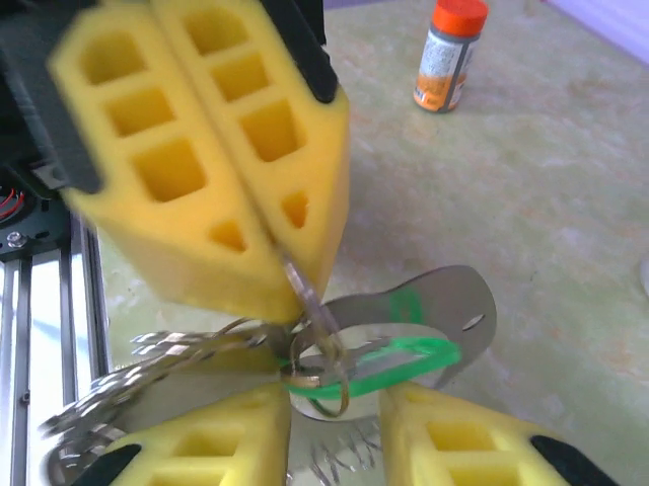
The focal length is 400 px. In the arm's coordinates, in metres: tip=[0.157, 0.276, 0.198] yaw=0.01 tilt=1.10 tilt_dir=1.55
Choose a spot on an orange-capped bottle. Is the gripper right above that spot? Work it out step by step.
Orange-capped bottle: at (458, 19)
Going straight down, the gripper lands at: (334, 398)
Gap right in the image ≈ 0.132 m
Gap up in the image ≈ 0.367 m
Image right, in the arm's axes = (cos(yaw), sin(yaw)) = (cos(0.01), sin(0.01)) = (1.000, 0.010)
Image up, in the arm's axes = (-sin(yaw), cos(yaw)) = (-0.010, 1.000)
Move = gap right · image right + gap up · image up = 0.132 · (1.000, 0.010) + 0.367 · (-0.010, 1.000) = (0.128, 0.368) m
Target = tip + move = (0.157, 0.276) + (0.128, 0.368) = (0.285, 0.644) m
Distance to move = √(0.128² + 0.368²) = 0.390 m
Lined up (within 0.02 m)? 0.390 ≥ 0.02, so no
